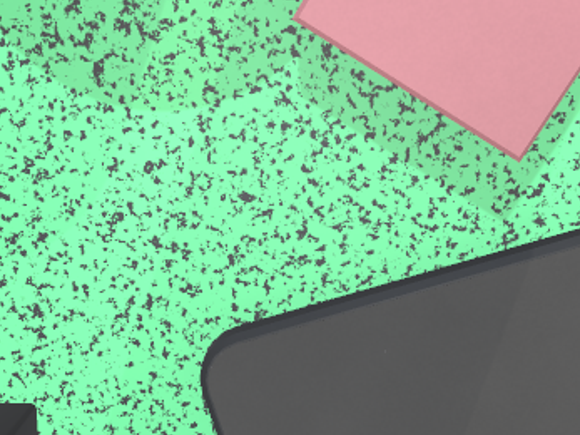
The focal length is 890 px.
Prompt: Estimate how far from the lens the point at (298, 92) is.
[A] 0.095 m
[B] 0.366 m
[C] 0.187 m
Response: C

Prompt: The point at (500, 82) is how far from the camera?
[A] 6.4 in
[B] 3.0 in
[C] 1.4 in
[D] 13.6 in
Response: A

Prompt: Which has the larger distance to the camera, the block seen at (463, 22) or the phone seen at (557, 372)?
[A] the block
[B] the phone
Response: B

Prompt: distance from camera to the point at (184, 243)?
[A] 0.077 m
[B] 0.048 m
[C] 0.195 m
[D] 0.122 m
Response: C

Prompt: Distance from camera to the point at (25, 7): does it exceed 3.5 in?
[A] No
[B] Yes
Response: B

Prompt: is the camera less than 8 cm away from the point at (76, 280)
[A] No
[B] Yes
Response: A

